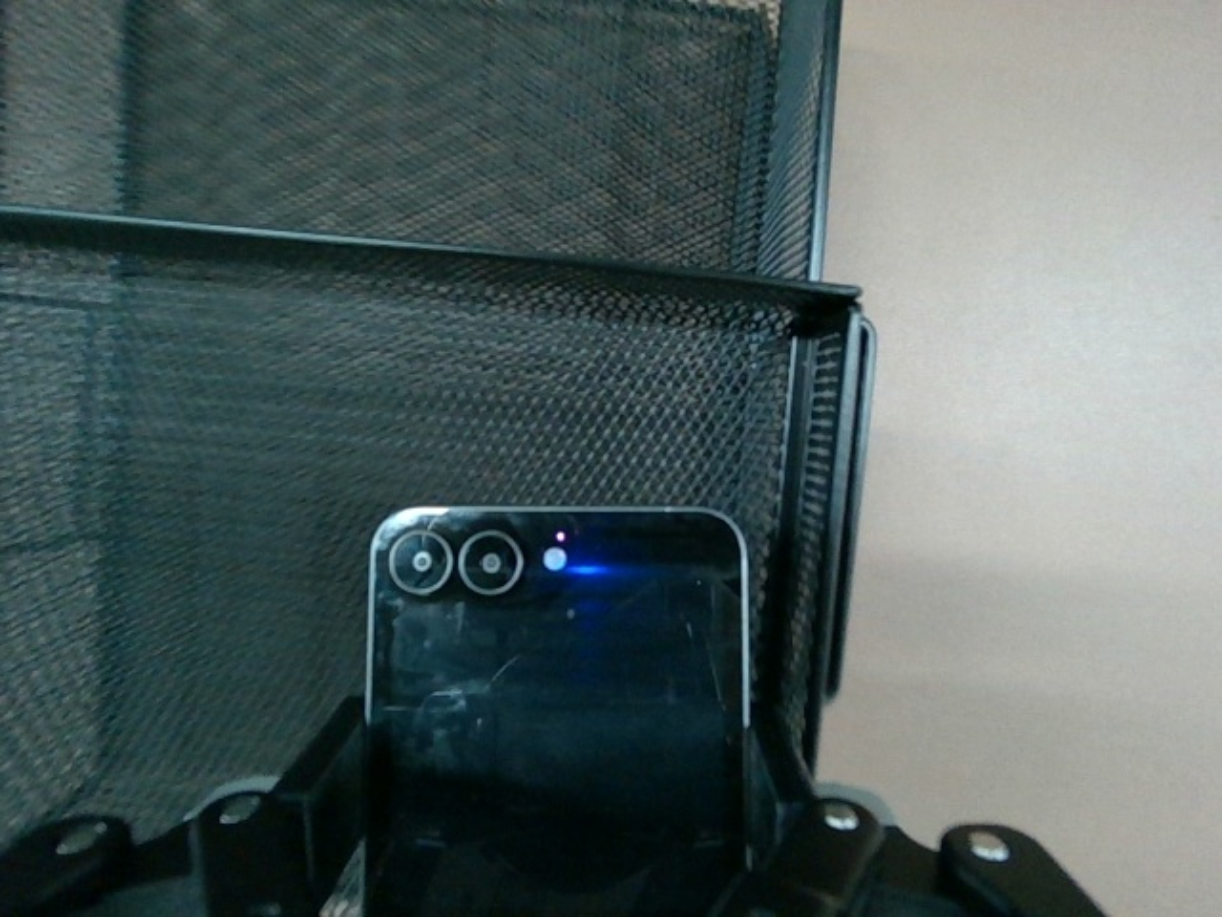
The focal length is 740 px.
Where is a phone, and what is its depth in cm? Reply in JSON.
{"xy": [558, 711], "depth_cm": 14.1}
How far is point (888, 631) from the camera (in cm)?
30.4
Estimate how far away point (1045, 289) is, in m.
0.297
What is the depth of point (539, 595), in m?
0.143
